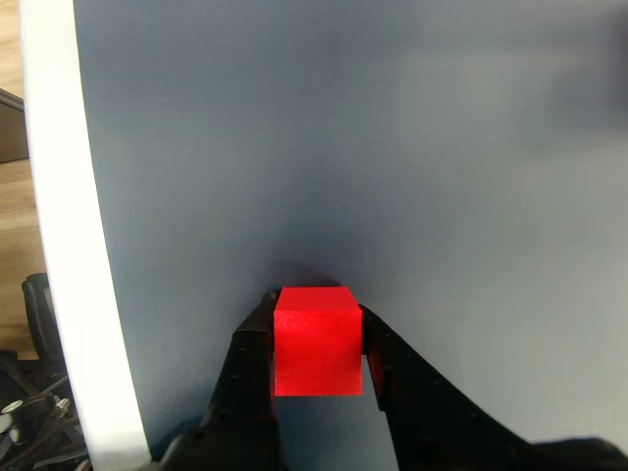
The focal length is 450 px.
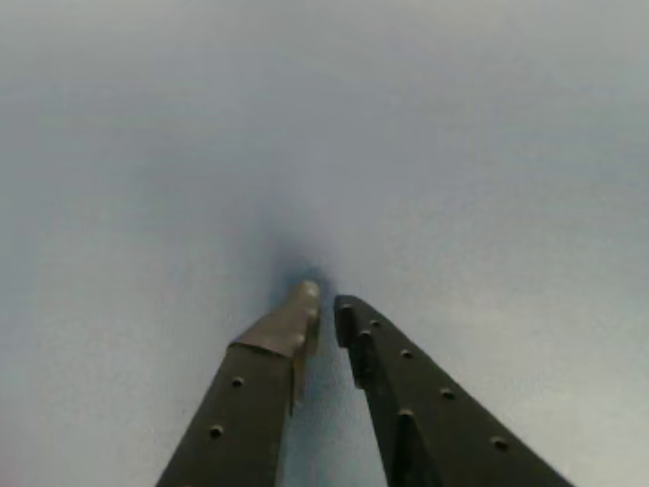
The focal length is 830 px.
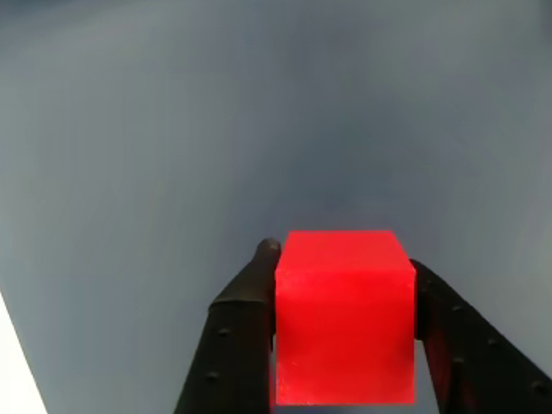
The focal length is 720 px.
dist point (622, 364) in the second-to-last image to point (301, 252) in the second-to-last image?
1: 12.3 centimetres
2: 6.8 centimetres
2
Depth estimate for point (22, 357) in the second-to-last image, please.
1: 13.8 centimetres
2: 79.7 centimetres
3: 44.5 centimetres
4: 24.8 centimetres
1
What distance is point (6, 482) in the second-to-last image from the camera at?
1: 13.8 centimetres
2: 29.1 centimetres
1
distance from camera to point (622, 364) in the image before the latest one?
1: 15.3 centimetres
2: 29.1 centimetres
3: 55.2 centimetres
1
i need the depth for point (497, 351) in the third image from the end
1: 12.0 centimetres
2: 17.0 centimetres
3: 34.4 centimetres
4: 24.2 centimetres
2
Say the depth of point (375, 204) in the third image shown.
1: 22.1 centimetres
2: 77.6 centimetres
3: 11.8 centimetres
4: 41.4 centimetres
1
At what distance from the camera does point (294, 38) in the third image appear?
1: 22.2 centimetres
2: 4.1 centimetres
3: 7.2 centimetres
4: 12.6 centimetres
1
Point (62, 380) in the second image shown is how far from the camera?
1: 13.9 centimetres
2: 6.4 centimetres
1
